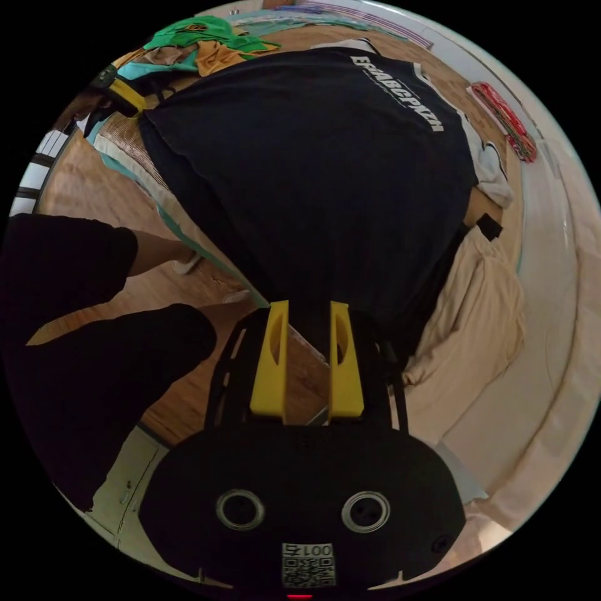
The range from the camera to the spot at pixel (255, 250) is 22cm.
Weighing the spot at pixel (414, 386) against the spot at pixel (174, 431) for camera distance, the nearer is the spot at pixel (414, 386).
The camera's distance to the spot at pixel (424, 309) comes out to 25cm.
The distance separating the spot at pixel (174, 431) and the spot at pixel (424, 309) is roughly 169cm.
